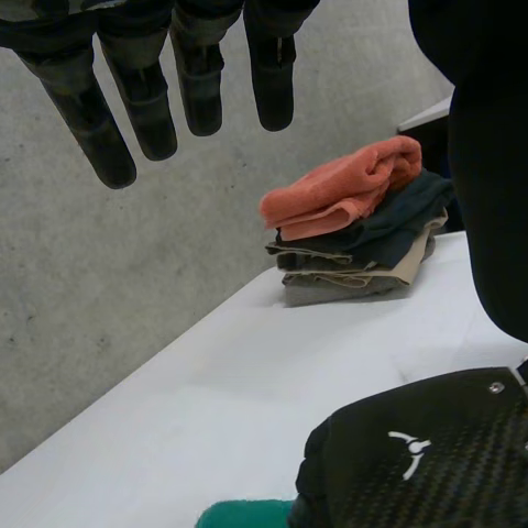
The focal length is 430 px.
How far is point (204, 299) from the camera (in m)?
0.889
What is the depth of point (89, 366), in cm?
69.4
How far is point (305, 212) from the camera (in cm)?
62.3
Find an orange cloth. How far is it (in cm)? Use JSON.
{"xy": [343, 189], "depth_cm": 56.9}
